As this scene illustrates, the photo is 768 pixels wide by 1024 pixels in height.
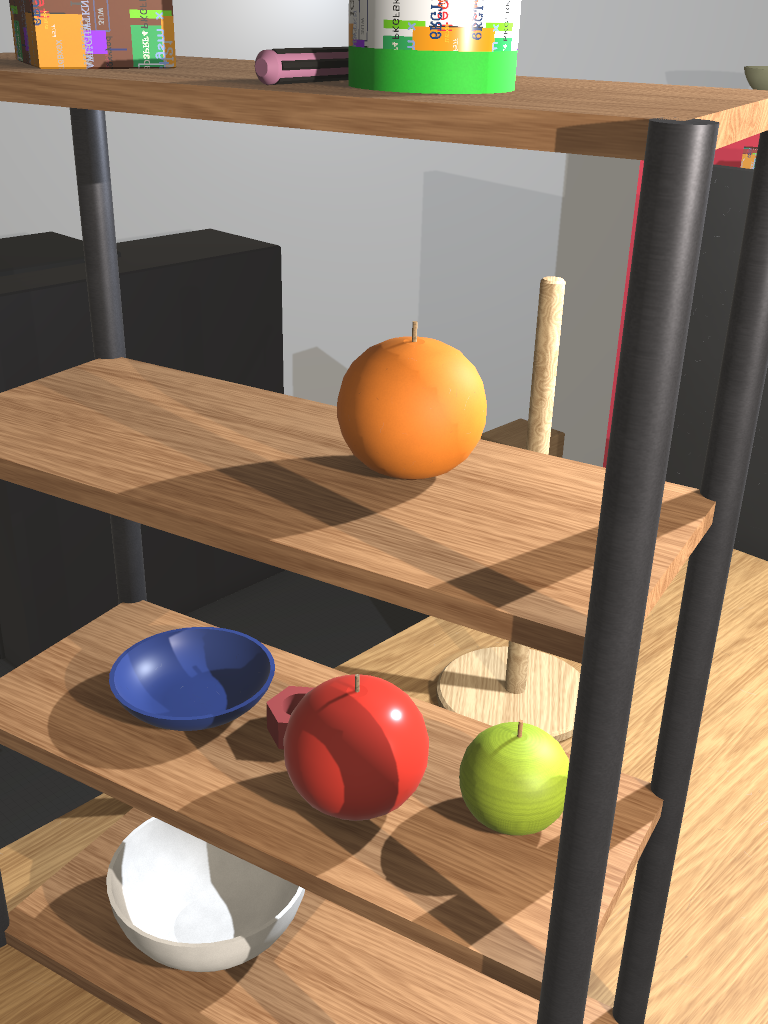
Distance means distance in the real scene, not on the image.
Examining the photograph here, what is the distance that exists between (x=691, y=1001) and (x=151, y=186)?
96.06 inches

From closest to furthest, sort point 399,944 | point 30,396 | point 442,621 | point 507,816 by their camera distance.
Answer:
1. point 507,816
2. point 30,396
3. point 399,944
4. point 442,621

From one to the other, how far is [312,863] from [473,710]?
1.511 ft

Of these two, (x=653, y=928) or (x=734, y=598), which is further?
(x=734, y=598)

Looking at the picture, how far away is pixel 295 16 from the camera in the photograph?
2.609m

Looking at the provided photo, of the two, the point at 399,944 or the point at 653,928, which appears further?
the point at 399,944

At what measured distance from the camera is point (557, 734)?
0.984 metres

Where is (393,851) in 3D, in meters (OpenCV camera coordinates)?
(0.005, 0.185, 0.576)

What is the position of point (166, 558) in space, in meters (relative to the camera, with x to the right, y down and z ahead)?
(-0.494, 0.106, 2.408)

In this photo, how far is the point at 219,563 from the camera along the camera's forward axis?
253.4 cm

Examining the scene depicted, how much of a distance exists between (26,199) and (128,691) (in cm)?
230.8

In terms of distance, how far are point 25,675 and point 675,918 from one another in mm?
511

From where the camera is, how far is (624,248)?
119.35 inches

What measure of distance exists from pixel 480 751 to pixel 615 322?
271.5 cm

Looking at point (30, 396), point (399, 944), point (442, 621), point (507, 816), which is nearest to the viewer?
point (507, 816)

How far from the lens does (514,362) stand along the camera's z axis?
3.119 metres

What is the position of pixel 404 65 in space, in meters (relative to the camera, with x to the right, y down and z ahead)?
(0.008, -0.169, 0.402)

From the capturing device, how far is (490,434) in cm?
293.2

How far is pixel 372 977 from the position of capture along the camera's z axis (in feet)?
2.406

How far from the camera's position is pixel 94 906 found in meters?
0.785

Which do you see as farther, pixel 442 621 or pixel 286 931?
pixel 442 621

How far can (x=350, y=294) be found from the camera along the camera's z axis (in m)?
2.937

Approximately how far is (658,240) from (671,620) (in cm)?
91.4
